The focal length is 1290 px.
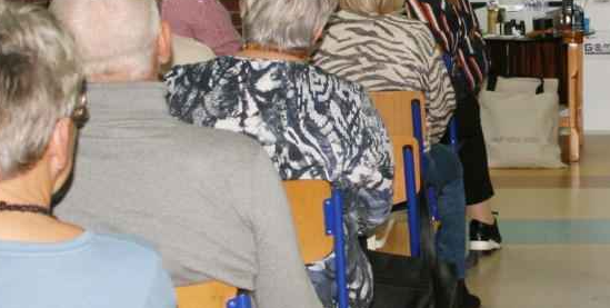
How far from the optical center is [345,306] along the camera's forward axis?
2.70m

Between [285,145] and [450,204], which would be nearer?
[285,145]

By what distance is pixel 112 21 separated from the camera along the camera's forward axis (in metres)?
2.27

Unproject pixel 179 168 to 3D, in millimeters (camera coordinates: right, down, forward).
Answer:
(-202, 23, 2116)

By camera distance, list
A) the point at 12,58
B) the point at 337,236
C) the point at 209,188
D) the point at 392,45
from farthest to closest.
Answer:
the point at 392,45 > the point at 337,236 > the point at 209,188 > the point at 12,58

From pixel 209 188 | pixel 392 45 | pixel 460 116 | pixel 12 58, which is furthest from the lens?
pixel 460 116

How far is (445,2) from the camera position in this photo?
4.54 m

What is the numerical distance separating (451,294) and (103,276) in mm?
1425

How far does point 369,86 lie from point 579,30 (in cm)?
332

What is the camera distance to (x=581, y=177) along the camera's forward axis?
6145 millimetres

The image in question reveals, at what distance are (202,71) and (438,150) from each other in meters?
1.60

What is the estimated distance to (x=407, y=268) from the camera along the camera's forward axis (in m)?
2.97

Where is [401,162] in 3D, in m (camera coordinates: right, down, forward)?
(0.25, 0.02, 3.29)

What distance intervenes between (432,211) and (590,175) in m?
2.45

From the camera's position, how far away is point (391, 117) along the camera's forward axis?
3.54 metres

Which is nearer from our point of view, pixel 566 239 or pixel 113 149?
pixel 113 149

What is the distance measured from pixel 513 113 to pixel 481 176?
5.39 ft

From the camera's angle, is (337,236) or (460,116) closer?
(337,236)

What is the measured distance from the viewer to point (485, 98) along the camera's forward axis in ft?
21.2

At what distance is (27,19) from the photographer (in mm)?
1718

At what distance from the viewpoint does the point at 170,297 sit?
169 centimetres

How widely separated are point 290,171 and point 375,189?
21 cm

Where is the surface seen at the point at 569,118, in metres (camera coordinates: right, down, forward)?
(1.33, -0.18, 6.42)
